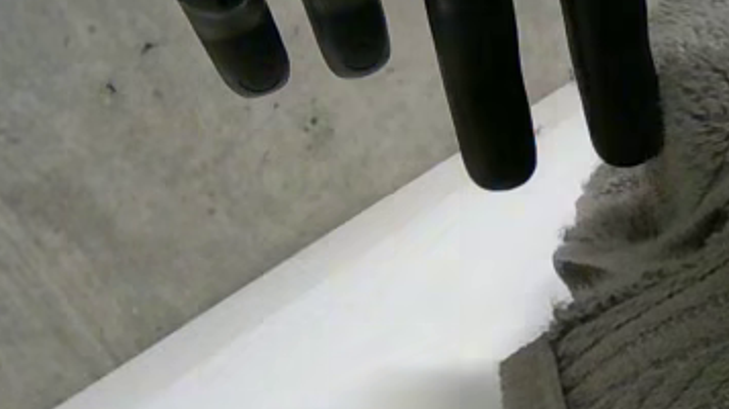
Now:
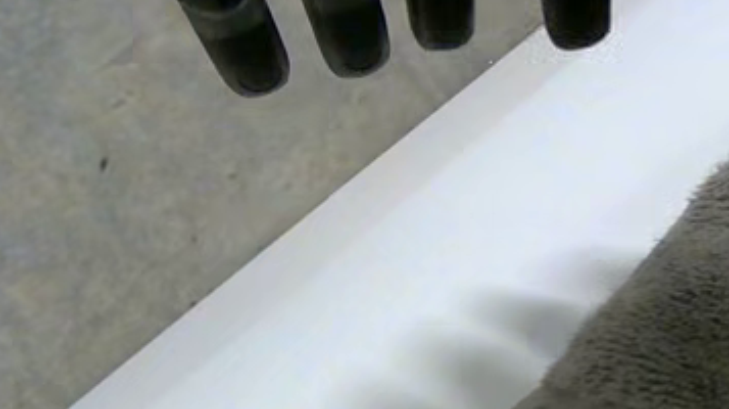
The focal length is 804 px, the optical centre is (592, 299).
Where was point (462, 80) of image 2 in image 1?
[139, 344]
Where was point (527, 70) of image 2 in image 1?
[202, 344]
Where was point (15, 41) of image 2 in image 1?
out of view
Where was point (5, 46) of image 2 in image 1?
out of view
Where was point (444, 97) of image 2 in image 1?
[111, 364]
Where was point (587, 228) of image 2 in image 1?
out of view
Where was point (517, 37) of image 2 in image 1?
[218, 295]
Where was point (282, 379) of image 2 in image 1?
out of view
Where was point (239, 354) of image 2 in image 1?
out of view
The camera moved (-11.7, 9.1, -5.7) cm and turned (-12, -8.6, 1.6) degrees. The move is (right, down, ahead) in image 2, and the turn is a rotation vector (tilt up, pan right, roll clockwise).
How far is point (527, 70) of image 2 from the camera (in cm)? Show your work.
Same point in image 1: (202, 344)
Lens distortion: small
Corrected for the turn = (202, 344) rotated by (12, 8.6, -1.6) degrees = (339, 185)
Shift in x = 339 - 527 = -188 px
Pixels from centre = 339 - 592 = -253 px
Depth = (focal length * move right - pixels from centre * move ahead) / shift = (804 * (-11.7) - (-253) * (-5.7)) / (-188) = (-9406.8 - 1442.1) / (-188) = -10848.9 / (-188) = 57.7 cm
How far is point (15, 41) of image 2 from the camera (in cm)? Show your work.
Same point in image 1: out of view, so can't triangulate
Depth by eye ≈ 45.6 cm
